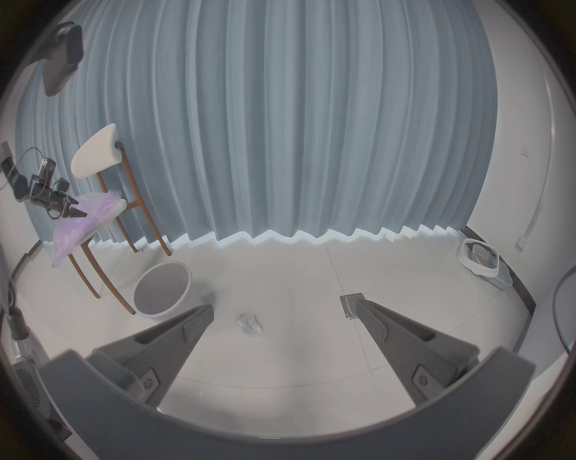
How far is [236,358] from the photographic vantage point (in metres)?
0.426

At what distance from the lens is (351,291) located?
2.144 feet

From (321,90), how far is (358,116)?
207mm

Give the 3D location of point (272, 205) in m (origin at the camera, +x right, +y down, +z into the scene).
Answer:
(-0.085, -0.144, 0.890)

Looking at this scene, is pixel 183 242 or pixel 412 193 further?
pixel 183 242

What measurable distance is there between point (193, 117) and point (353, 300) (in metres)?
1.076

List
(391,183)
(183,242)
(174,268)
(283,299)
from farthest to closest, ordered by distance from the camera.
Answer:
(183,242) > (391,183) > (283,299) > (174,268)

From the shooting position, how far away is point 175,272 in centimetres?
49.4

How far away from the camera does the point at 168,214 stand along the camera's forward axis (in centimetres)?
82.0

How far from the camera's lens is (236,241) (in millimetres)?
963

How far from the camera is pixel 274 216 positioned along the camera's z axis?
92.1cm

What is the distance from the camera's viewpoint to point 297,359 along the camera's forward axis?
0.429 meters

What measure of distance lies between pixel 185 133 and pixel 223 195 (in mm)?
389

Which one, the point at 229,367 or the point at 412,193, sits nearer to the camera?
the point at 229,367

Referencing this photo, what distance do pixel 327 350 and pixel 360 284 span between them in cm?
35.6

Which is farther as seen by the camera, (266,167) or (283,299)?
(266,167)

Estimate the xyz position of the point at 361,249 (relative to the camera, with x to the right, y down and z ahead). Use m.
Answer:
(0.450, 0.112, 0.889)

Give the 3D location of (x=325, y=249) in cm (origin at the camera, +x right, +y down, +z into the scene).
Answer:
(22.2, 11.0, 89.7)

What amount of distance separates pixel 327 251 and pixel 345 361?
57.4cm

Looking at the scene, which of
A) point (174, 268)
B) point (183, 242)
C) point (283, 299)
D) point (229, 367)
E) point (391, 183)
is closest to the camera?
point (229, 367)

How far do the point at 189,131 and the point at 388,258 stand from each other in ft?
4.291

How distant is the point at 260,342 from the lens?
480 millimetres

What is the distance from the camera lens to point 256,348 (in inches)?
18.06
